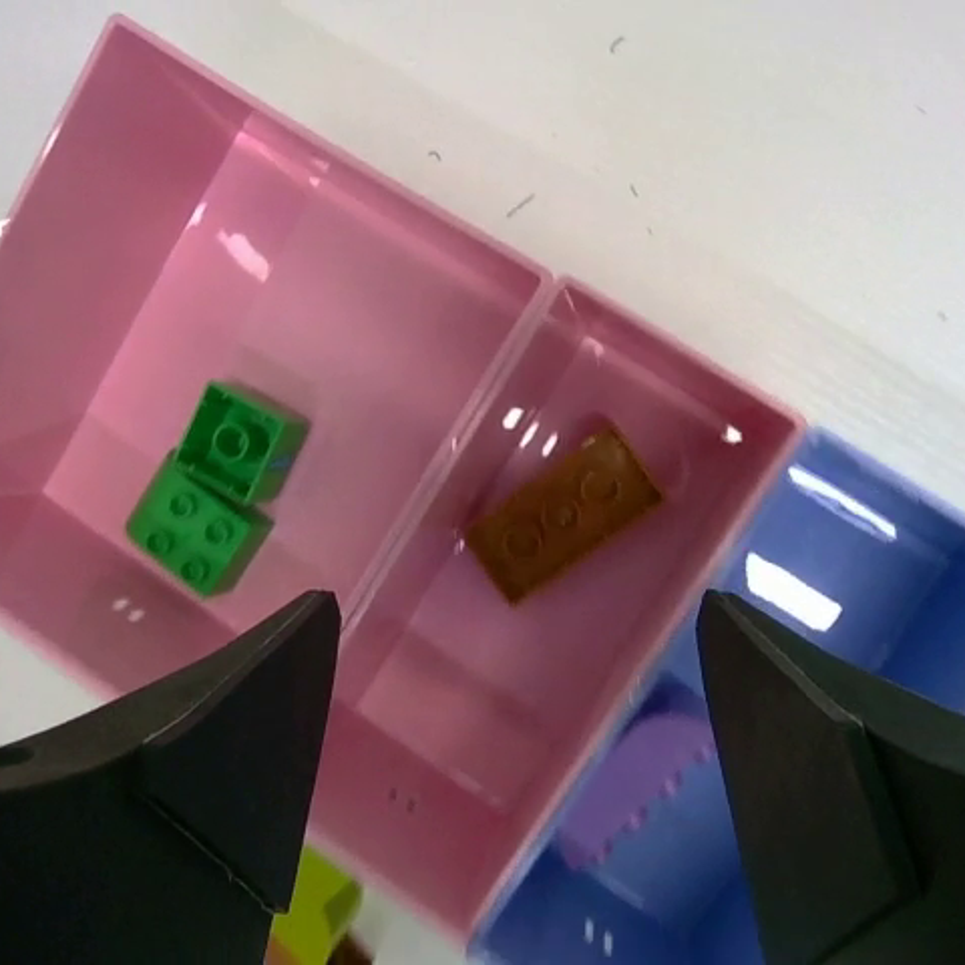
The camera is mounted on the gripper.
Q1. If the wrist camera were aimed at the light purple brick @ column 626, row 787, which way should it pan to aim at the green bricks @ column 212, row 493, left or right? Format: JSON
A1. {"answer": "left"}

Q2. Swinging the camera left or right: which one points it more away from the green bricks @ column 212, row 493? Format: JSON
A2. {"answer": "right"}

Q3. If the image were rotated a full 360 degrees, which side would the pink box @ column 57, row 342 be on, left or right? Format: JSON
A3. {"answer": "left"}

Q4. Relative to the pink box @ column 57, row 342, is steering to the left a move toward or away from it? Format: JSON
A4. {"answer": "toward"}

